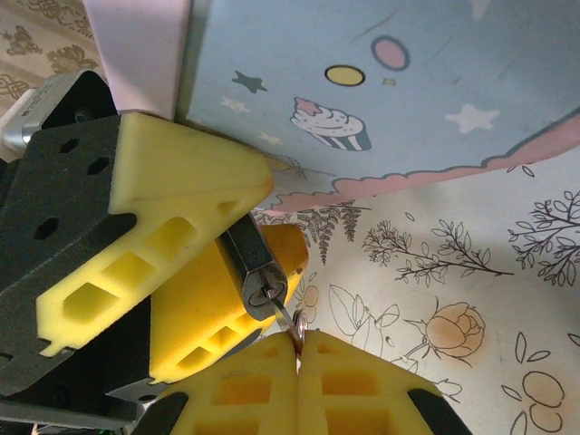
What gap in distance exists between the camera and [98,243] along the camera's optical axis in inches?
2.77

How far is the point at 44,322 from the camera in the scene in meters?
0.07

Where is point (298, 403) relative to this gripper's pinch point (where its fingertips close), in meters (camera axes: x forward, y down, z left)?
(-0.032, -0.003, 0.000)

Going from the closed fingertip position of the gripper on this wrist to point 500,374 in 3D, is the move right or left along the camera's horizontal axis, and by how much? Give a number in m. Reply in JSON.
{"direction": "right", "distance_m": 0.055}

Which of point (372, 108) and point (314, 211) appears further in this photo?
point (314, 211)

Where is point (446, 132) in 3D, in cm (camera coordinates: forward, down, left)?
(6.1, -1.5, -2.7)

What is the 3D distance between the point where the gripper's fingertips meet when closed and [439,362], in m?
0.05

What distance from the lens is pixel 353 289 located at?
0.484 feet

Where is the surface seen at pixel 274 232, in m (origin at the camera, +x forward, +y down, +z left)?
(0.119, 0.005, 0.006)

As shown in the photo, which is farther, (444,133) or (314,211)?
(314,211)

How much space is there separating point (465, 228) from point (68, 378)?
0.424 ft

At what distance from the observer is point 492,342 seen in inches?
3.89

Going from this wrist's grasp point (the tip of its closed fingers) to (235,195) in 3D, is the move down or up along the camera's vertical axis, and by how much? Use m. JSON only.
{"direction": "up", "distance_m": 0.041}

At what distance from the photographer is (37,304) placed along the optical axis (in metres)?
0.07

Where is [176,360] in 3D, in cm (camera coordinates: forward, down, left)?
(10.8, 4.4, 3.6)

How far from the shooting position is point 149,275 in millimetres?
83

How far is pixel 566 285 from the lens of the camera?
0.291 feet

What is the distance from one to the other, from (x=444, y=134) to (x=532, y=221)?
0.06 m

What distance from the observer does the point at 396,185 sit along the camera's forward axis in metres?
0.09

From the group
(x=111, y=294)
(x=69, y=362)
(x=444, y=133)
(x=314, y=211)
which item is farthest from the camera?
(x=314, y=211)

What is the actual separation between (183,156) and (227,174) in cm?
1.1

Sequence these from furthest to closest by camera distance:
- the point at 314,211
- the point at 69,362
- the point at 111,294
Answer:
the point at 314,211 → the point at 69,362 → the point at 111,294

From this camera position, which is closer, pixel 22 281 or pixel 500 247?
pixel 22 281

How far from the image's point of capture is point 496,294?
102 millimetres

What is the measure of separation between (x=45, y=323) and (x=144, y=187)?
3.6 centimetres

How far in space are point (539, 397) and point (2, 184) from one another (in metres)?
0.15

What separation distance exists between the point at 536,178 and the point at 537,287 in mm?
31
